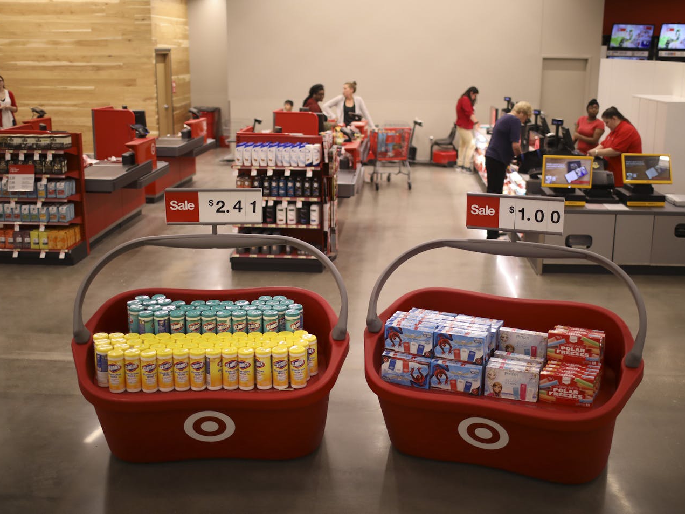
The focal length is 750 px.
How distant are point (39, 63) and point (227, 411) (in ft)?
45.4

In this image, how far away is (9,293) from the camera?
738cm

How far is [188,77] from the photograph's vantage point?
19.2 meters

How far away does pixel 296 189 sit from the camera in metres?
8.10

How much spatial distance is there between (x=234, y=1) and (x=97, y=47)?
9.96ft

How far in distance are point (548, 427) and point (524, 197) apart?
1289 mm

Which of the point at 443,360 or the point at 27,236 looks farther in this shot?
the point at 27,236

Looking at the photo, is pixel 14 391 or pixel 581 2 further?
pixel 581 2

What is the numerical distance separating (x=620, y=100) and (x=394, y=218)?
6476mm

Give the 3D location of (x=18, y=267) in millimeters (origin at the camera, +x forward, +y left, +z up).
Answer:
(8256, 3550, -118)

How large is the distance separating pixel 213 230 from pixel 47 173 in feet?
14.1

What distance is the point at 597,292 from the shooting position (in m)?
7.41

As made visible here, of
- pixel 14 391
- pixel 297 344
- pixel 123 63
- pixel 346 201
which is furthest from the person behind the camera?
pixel 123 63

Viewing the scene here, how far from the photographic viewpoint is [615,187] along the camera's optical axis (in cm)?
890

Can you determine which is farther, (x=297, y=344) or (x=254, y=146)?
(x=254, y=146)

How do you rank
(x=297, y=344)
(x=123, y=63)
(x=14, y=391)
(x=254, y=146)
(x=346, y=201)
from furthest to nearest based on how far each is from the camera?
(x=123, y=63) → (x=346, y=201) → (x=254, y=146) → (x=14, y=391) → (x=297, y=344)

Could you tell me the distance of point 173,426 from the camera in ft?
13.4

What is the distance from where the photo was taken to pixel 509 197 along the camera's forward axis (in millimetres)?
4180

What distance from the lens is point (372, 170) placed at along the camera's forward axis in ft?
50.9

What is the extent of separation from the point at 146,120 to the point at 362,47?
190 inches

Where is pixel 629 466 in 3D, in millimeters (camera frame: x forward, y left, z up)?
(4253, -1633, -1194)

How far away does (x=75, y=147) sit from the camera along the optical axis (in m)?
8.33

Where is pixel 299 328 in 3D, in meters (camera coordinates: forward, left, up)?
(4.60, 0.26, -0.44)
